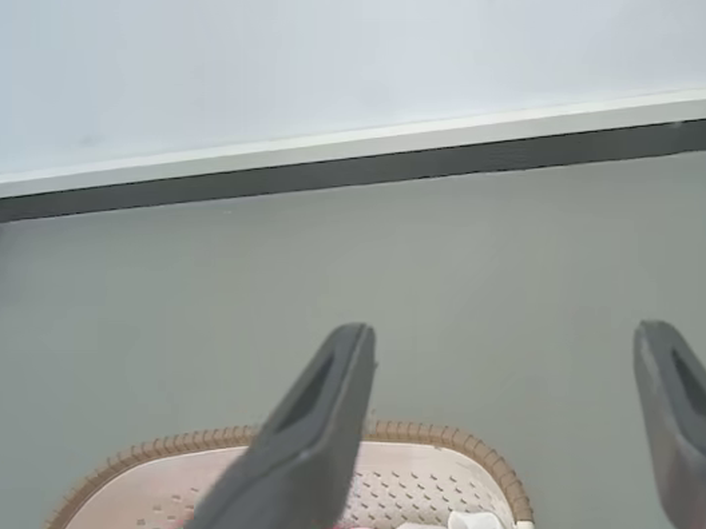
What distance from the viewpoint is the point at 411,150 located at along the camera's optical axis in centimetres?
67.6

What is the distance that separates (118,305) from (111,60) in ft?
0.777

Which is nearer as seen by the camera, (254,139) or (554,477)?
(554,477)

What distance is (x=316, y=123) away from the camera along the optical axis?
2.256 feet

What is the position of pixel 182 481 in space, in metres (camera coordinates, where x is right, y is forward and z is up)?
(-0.104, 0.441, -0.137)

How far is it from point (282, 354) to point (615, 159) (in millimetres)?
366

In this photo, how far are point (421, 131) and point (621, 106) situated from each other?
18.9 cm

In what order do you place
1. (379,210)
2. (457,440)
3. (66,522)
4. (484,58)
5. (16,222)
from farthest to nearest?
(16,222) > (379,210) > (484,58) > (66,522) > (457,440)

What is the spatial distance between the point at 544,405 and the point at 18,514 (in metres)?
0.458

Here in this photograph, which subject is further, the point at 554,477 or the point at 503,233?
the point at 503,233

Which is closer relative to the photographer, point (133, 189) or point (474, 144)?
point (474, 144)

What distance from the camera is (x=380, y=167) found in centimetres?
70.7

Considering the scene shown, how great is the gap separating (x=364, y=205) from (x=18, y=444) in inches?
15.33

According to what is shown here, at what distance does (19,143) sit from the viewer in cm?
81.9

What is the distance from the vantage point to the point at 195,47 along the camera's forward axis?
2.160ft

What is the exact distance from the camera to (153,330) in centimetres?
70.8

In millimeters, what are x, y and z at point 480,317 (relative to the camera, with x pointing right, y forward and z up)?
(110, 568, -45)

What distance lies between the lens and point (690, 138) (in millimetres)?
571

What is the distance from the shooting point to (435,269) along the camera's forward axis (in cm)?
62.3

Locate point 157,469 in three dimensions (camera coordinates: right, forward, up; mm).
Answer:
(-117, 436, -127)

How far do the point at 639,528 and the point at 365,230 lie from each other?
15.70 inches

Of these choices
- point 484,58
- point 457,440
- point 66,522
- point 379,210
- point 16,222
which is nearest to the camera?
point 457,440

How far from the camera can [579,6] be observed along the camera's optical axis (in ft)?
1.705
